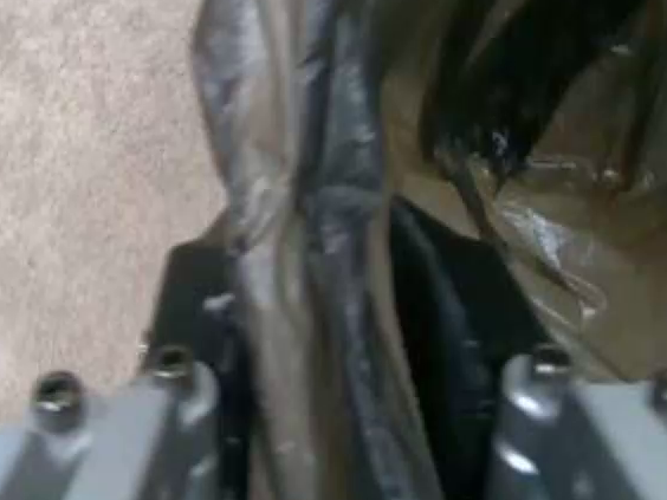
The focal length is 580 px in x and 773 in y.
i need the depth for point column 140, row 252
33.8 centimetres
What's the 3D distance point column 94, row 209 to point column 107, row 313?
4.9 centimetres
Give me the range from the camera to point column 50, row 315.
31.8 centimetres
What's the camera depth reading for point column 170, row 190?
35.0 centimetres
